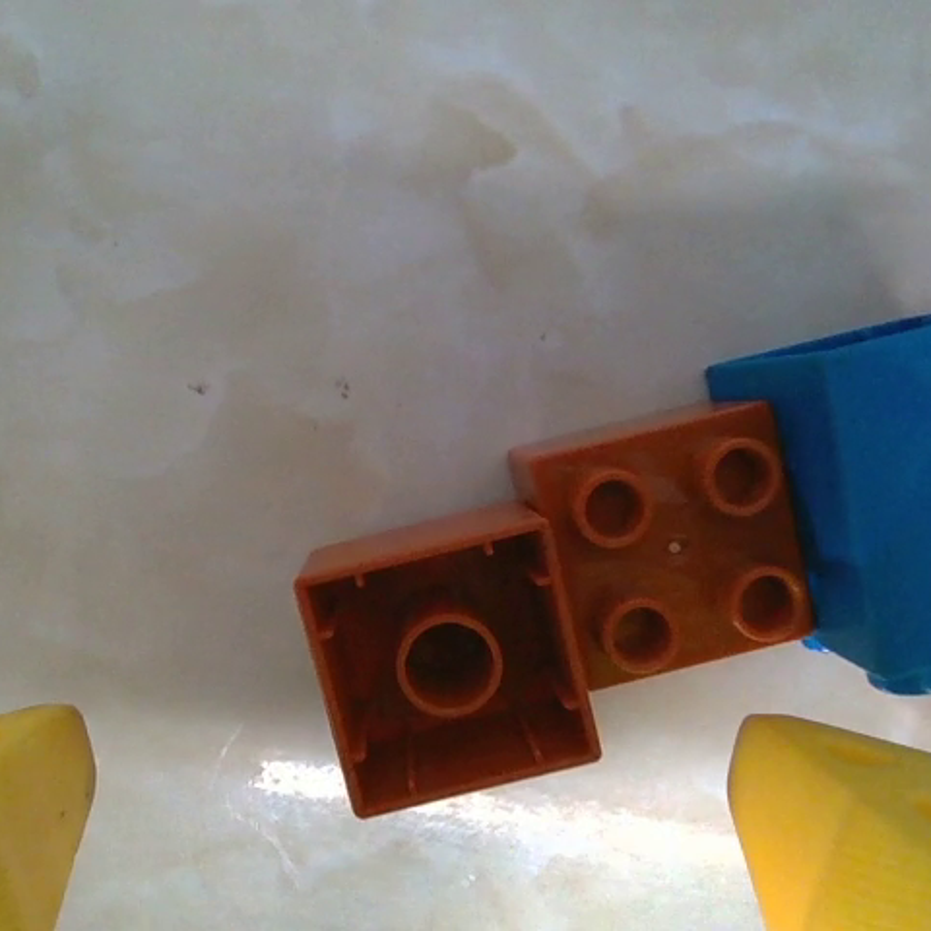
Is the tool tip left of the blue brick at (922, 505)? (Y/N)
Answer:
Y
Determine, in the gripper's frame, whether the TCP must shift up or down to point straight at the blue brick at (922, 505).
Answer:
Up
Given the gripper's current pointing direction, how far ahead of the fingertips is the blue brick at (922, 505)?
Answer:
About 0.5 cm
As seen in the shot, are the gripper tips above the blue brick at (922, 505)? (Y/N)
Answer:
N
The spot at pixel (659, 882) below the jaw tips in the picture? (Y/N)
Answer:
Y
